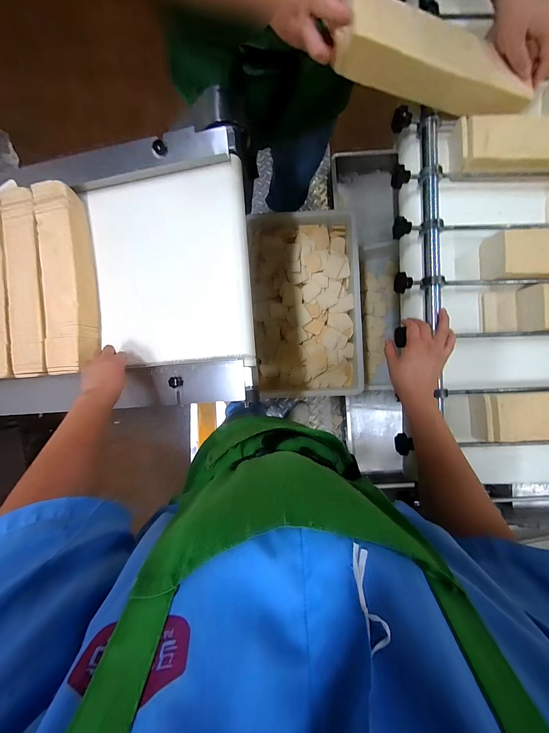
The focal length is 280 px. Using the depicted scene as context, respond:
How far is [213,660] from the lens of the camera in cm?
15.1

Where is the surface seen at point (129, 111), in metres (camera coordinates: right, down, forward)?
(-0.916, -1.614, 1.768)

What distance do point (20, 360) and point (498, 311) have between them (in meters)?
0.933

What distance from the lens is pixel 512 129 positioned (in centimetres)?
46.6

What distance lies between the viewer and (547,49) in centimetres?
43.4

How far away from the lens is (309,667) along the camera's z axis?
0.155m

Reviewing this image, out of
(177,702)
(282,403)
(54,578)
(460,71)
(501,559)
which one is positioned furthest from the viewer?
(282,403)

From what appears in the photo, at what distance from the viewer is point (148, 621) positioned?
6.55 inches

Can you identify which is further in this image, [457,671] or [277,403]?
[277,403]

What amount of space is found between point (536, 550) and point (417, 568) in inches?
7.66

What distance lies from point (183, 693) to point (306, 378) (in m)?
0.935

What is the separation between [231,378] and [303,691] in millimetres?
442

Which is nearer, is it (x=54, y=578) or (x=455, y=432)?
(x=54, y=578)

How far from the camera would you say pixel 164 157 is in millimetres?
584

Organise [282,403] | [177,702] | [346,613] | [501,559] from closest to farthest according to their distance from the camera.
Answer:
[177,702], [346,613], [501,559], [282,403]

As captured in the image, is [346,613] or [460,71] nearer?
[346,613]

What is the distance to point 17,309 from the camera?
22.70 inches

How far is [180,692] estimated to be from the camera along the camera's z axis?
140 mm

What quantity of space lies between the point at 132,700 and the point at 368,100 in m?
1.979

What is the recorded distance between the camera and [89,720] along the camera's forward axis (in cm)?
13.4

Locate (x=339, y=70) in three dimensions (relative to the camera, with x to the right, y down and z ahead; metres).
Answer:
(0.096, -0.433, 0.409)

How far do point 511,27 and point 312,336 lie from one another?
76.2cm

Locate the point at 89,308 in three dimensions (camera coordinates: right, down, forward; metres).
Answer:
(-0.384, -0.121, 0.580)
